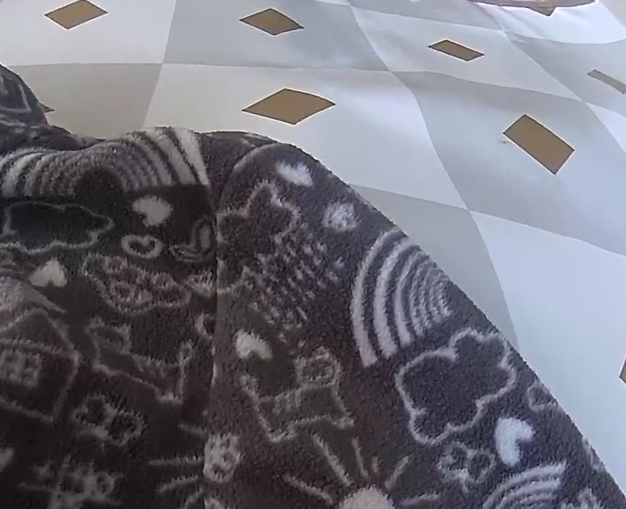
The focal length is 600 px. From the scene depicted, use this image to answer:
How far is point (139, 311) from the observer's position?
0.18 meters

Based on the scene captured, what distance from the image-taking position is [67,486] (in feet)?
0.44

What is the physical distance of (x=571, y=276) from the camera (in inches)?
11.29

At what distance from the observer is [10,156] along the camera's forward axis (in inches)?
7.21

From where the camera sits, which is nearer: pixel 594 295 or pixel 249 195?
pixel 249 195

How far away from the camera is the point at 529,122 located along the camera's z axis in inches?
15.91

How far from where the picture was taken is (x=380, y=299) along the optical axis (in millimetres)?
176

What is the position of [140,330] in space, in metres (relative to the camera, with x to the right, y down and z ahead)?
(-0.052, 0.022, 0.176)

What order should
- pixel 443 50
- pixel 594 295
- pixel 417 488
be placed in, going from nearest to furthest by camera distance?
pixel 417 488 < pixel 594 295 < pixel 443 50

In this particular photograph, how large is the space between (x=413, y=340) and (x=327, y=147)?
0.557ft

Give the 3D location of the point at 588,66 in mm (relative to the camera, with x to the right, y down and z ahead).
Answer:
(300, -216, 580)

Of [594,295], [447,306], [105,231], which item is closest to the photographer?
[447,306]

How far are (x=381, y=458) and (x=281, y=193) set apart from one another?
8.5cm

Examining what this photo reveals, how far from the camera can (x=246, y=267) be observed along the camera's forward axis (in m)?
0.19

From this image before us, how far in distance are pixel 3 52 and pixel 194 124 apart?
0.692 feet

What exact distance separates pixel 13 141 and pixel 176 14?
35.4cm

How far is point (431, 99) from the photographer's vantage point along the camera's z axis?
397 millimetres

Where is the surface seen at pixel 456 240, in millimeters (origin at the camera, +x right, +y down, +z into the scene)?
(67, -8, 277)

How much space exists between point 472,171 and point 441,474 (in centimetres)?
21.8

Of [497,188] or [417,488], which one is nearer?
[417,488]

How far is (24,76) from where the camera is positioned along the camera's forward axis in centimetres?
38.6

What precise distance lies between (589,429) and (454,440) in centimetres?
9.4

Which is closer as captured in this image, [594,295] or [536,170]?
[594,295]
